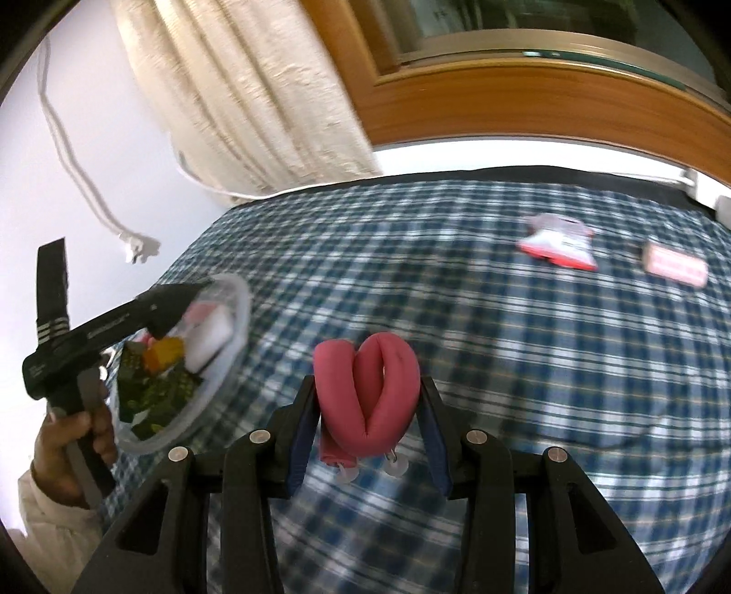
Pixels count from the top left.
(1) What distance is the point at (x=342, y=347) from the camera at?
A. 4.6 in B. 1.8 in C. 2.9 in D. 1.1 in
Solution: A
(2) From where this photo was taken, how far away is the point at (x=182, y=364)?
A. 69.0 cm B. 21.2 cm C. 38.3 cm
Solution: B
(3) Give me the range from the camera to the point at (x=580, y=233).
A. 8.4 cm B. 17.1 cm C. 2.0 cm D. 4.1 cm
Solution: B
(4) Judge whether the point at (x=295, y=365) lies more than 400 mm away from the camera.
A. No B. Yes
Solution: A
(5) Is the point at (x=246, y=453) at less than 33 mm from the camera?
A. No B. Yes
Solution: A
